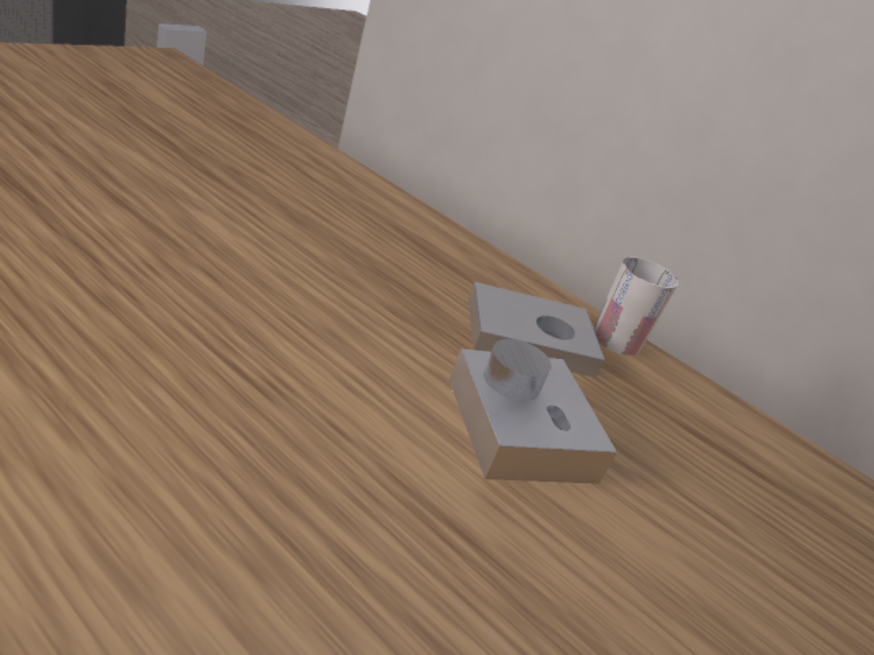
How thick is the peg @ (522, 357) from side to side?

1.4 in

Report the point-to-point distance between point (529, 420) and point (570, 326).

5.6 in

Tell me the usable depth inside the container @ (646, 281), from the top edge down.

2.3 in

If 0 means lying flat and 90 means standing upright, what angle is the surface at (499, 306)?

0 deg

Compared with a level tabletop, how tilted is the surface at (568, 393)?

0 deg

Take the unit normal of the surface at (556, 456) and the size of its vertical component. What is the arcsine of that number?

1 deg

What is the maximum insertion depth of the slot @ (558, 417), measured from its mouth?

0.3 in

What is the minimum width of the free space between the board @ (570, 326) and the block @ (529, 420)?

1.0 in

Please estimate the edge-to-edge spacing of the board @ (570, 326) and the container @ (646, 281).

0.4 in

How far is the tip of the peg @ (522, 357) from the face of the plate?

0.7 in

